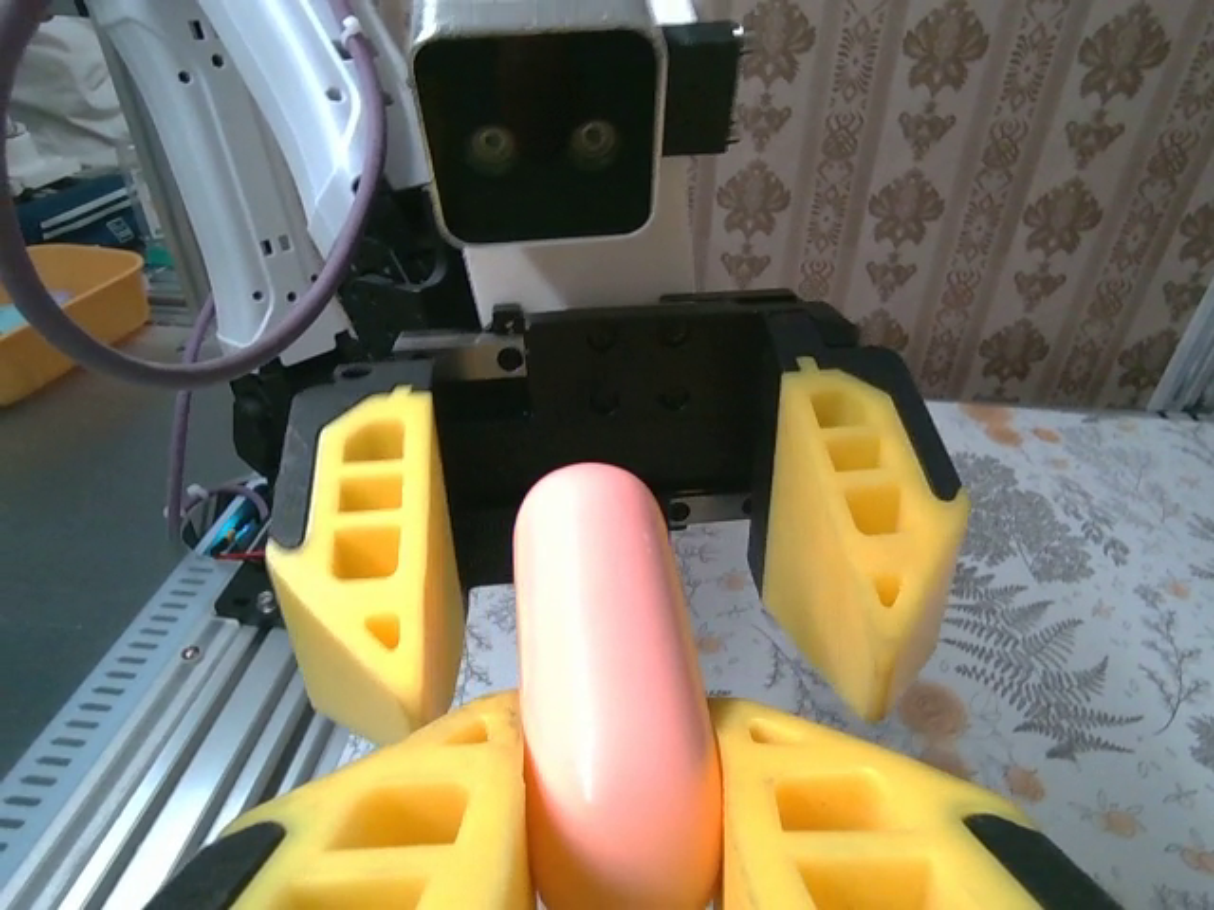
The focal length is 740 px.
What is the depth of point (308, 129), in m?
0.279
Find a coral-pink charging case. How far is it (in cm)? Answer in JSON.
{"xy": [604, 664], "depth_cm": 7.8}
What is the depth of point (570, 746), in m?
0.073
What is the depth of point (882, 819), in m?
0.071
